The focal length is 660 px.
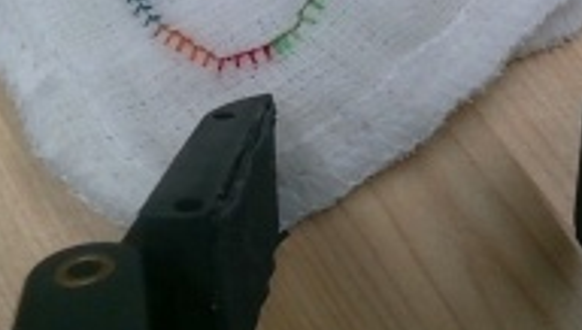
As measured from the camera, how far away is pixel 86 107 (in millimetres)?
100

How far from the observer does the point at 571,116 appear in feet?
0.374

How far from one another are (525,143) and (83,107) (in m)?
0.073

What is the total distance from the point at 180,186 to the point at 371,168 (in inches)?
1.88

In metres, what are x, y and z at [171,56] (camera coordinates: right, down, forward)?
(-0.018, -0.017, 0.102)

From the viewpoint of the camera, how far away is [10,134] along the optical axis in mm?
118

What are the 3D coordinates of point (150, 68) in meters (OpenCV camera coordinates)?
(-0.021, -0.015, 0.102)

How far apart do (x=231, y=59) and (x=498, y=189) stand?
0.164ft

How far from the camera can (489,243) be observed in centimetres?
10.9

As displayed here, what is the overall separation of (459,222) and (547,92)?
3.0 centimetres

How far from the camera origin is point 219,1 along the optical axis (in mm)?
120

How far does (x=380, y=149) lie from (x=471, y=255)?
23 mm

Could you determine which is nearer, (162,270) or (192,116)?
(162,270)

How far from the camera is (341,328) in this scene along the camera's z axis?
0.351 ft

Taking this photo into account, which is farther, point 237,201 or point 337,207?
point 337,207

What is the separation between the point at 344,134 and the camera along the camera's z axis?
11.3cm

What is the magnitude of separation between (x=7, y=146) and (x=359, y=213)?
6.1 cm

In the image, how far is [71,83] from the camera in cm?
10.1

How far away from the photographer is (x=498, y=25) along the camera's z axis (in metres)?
0.114

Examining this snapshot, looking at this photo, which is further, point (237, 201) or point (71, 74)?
point (71, 74)

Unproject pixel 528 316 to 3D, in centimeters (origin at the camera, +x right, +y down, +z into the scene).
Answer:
(3.8, 2.4, 10.5)
